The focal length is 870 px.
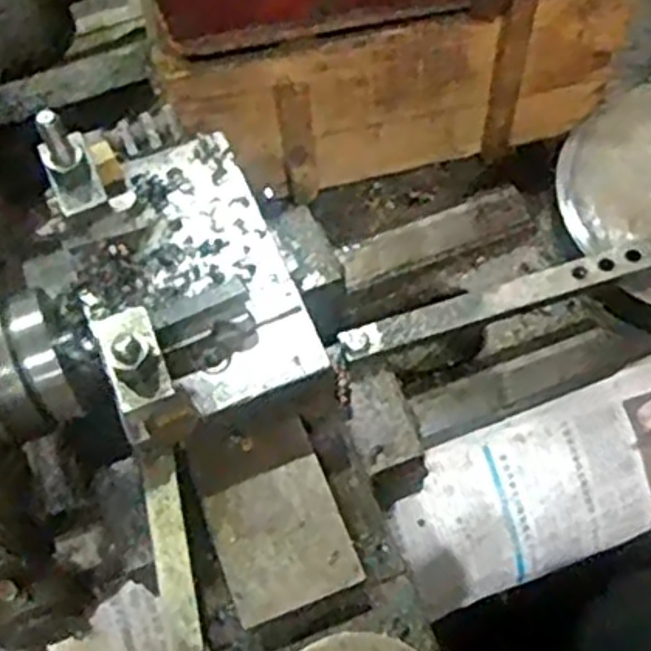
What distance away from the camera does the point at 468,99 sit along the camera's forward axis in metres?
0.718

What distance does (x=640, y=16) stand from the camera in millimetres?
870

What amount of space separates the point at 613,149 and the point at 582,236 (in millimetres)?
74

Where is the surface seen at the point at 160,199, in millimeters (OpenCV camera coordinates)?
(-98, -74, 527)

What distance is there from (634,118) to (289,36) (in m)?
0.245

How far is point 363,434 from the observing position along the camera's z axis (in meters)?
0.503

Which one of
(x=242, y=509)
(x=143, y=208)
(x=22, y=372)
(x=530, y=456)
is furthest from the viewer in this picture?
(x=530, y=456)

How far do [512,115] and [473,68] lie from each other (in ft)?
0.247

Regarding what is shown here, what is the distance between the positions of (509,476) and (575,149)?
228 millimetres

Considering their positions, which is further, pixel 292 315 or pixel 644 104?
pixel 644 104

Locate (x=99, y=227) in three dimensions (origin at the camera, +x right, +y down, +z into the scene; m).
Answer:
(-0.128, -0.055, 0.503)

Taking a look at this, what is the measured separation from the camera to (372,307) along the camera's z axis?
2.000ft

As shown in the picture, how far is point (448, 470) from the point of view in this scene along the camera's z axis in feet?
1.991

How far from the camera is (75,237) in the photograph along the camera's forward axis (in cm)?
50.0

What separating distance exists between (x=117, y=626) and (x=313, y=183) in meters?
0.386

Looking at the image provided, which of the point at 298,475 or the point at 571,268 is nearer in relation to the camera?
the point at 298,475

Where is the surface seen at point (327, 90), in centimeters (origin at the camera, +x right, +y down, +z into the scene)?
(0.2, -17.6, 67.4)

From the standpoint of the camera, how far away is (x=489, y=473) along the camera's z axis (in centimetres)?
60.7

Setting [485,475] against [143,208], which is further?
[485,475]

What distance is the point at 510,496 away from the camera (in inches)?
23.60

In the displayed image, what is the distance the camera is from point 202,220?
1.701 feet

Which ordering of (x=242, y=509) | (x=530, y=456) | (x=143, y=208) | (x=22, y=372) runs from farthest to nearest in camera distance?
1. (x=530, y=456)
2. (x=143, y=208)
3. (x=242, y=509)
4. (x=22, y=372)

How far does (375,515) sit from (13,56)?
1.401 ft
